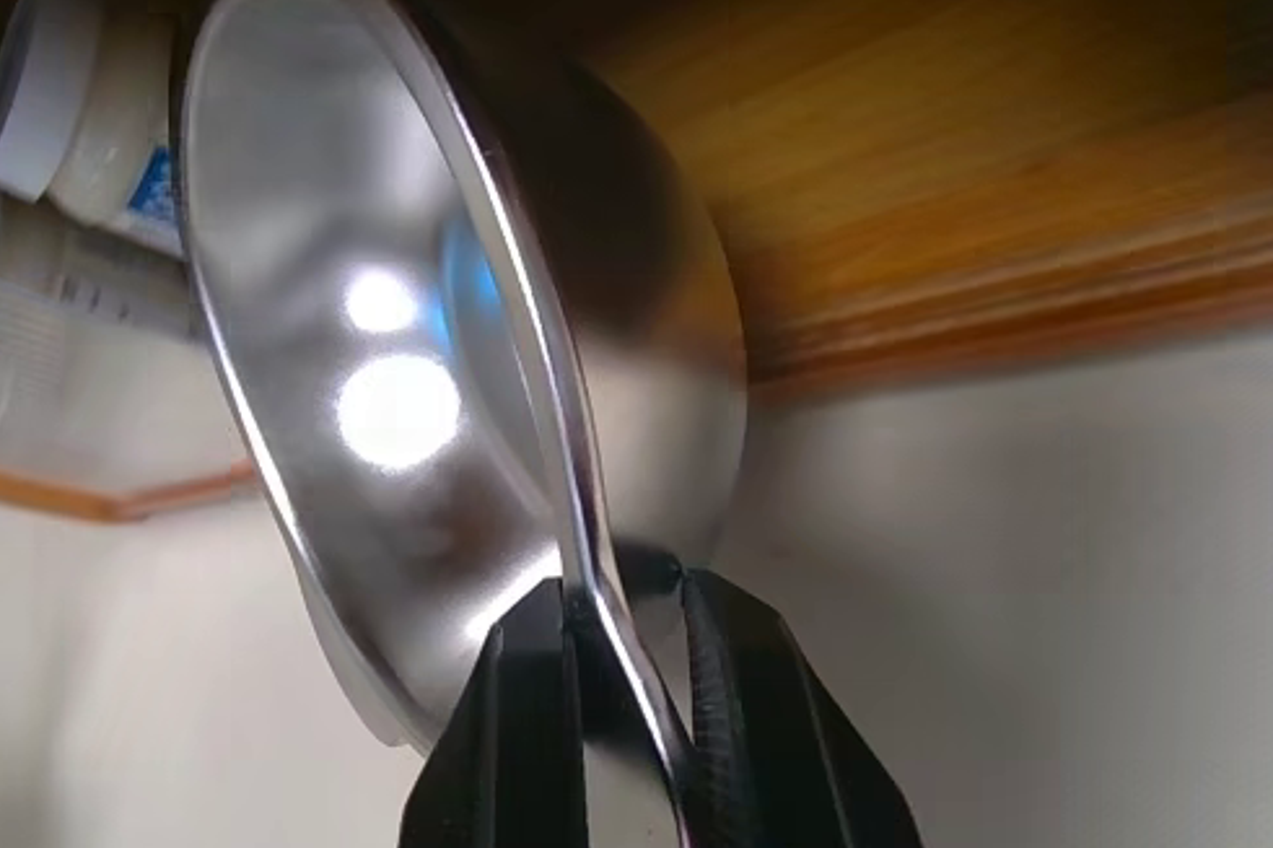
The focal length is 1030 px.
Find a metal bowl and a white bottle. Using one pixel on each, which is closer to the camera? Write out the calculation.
Metal bowl: at (462, 273), depth: about 19.0 cm
White bottle: at (76, 117), depth: about 25.7 cm
Comparison: 19.0 < 25.7
Closer: metal bowl
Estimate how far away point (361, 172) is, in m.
0.179
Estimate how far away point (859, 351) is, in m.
0.172
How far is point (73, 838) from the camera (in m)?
0.438
